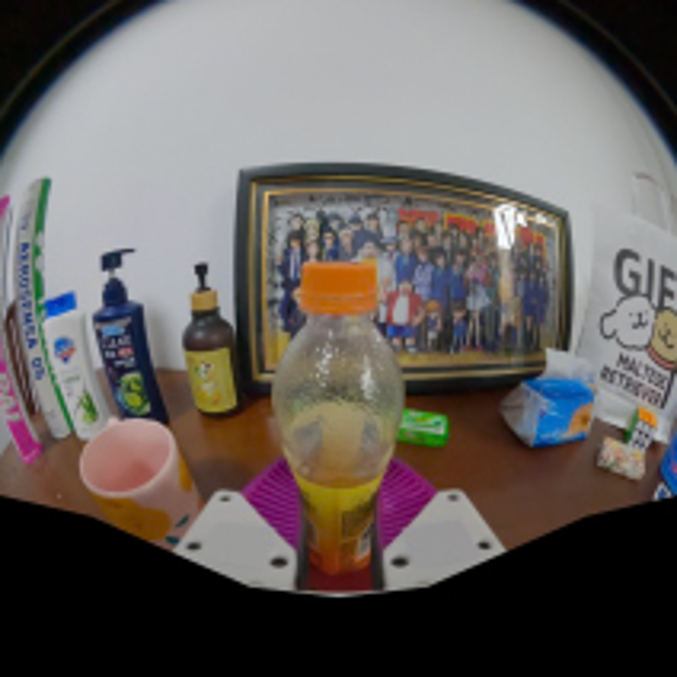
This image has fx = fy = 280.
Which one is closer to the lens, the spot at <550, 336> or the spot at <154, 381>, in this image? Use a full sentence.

Of the spot at <550, 336> and the spot at <154, 381>, nearest the camera position is the spot at <154, 381>.

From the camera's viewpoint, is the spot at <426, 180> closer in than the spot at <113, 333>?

no

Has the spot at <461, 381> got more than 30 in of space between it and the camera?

no

